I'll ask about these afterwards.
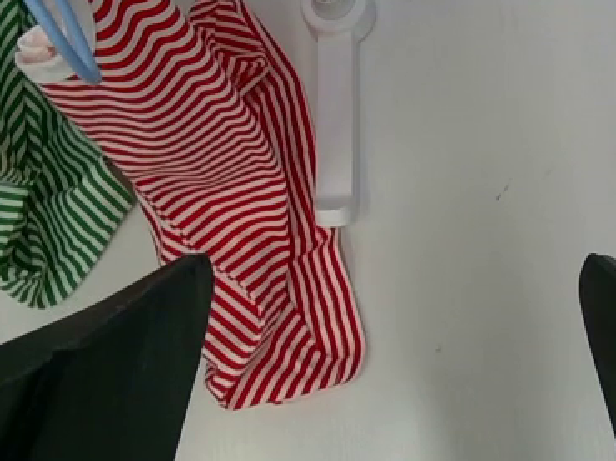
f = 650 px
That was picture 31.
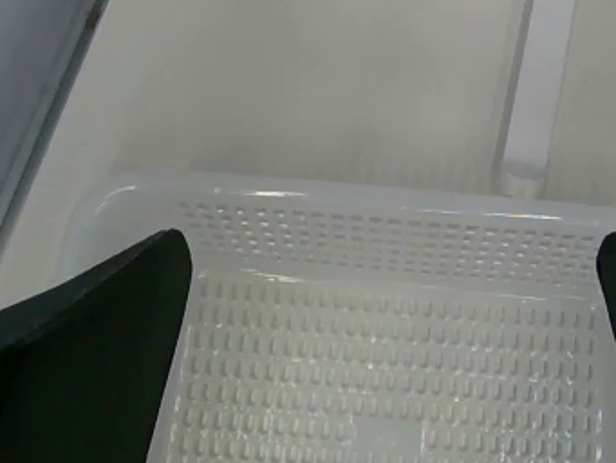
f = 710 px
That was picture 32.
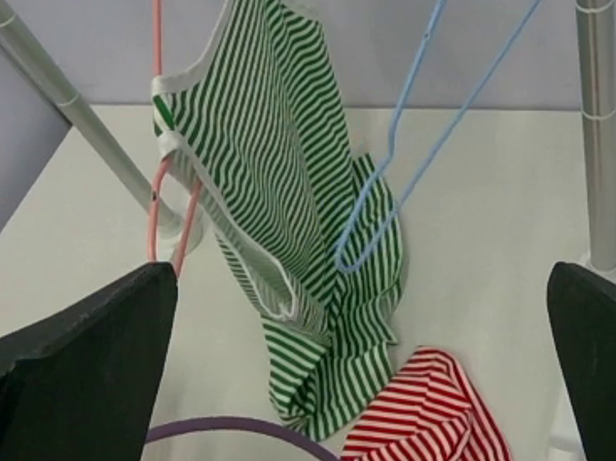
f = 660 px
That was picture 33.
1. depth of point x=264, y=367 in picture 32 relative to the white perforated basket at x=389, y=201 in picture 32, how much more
Something like 9.1 cm.
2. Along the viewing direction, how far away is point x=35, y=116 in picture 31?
I'd say 55.8 cm.
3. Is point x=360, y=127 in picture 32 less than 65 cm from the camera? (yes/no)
yes
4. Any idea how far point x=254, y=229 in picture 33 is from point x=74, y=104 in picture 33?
Straight line: 26.6 cm.
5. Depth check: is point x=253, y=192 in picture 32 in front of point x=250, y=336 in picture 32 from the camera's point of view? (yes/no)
yes
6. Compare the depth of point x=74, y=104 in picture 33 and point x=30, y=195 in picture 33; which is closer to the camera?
point x=74, y=104 in picture 33
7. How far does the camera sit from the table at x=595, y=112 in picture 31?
Estimated at 47.3 cm.
